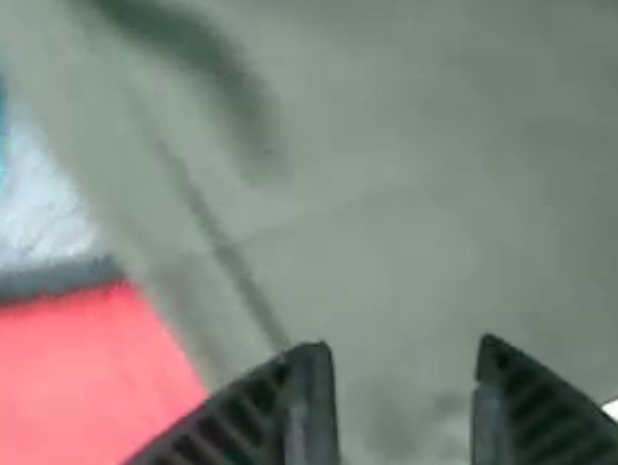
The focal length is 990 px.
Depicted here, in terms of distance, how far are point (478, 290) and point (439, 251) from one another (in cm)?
1.3

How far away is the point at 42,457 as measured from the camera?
216 mm

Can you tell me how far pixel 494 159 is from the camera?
7.47 inches

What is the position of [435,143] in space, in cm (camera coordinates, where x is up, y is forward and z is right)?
(1.7, 18.8, 2.4)

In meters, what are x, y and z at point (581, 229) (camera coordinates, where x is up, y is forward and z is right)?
(0.001, 0.198, 0.055)

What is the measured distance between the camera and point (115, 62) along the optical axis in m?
0.182

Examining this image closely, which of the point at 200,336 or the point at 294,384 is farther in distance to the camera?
the point at 200,336

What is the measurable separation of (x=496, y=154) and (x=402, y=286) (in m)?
0.035

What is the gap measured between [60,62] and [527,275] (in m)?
0.100

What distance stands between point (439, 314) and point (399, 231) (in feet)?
0.072

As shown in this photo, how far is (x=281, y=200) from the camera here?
19.7 cm

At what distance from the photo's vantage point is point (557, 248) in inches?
7.90

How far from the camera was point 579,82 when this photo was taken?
0.181 m

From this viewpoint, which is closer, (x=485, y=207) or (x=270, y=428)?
(x=270, y=428)

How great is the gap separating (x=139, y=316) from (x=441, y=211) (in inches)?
2.55

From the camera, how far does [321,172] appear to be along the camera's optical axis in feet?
0.630

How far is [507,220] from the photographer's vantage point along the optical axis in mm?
197

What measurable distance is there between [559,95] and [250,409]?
9.4 cm

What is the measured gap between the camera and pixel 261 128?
188 mm

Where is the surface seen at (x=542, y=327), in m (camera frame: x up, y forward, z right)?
(-0.020, 0.211, 0.050)
